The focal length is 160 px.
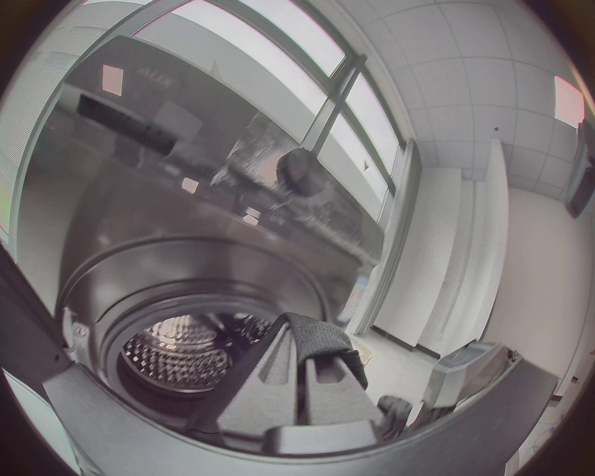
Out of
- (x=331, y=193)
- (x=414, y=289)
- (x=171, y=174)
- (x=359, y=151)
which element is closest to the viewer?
(x=171, y=174)

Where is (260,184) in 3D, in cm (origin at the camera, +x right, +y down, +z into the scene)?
(-3.7, -5.2, 15.3)

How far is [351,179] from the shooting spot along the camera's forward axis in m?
1.474

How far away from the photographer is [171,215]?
0.117 meters

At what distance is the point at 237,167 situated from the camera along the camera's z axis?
13.4cm

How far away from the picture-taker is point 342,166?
1.347 meters

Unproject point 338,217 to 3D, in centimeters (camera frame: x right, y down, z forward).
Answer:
(6.1, -3.0, 23.5)

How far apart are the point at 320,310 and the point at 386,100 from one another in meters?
2.386

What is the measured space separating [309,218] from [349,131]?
1.531 m

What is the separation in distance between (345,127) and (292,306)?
157.0cm

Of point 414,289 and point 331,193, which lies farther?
point 414,289

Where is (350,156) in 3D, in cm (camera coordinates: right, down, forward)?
(49.6, -76.9, 138.3)

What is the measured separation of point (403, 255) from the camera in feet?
6.913

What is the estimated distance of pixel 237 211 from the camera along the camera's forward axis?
151mm

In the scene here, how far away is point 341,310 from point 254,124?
347 mm

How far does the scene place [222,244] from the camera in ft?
0.507

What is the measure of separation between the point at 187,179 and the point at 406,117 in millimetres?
2564

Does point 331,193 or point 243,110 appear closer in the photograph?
point 243,110

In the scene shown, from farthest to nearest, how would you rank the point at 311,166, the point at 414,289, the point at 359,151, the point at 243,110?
the point at 414,289 → the point at 359,151 → the point at 311,166 → the point at 243,110

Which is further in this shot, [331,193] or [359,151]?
[359,151]

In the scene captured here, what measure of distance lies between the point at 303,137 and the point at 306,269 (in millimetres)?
1173

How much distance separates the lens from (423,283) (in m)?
1.790

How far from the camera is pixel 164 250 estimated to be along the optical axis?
122 millimetres
